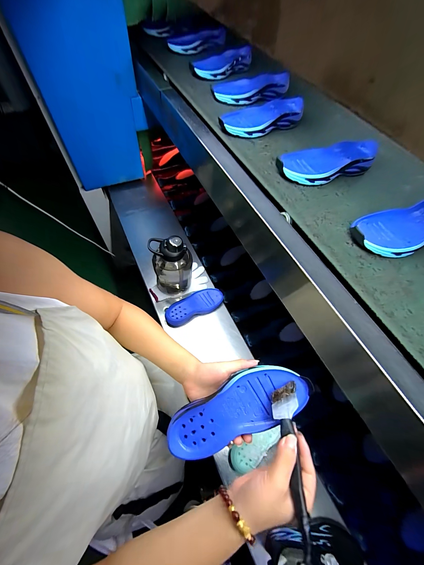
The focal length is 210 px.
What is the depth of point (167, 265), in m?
0.652
